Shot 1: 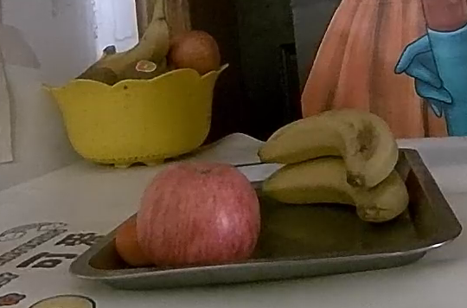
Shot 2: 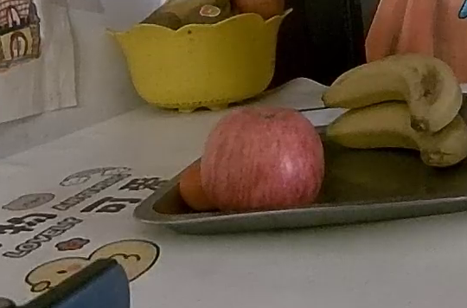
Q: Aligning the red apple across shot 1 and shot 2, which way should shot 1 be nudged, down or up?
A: Up.
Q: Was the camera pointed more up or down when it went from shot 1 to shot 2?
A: Down.
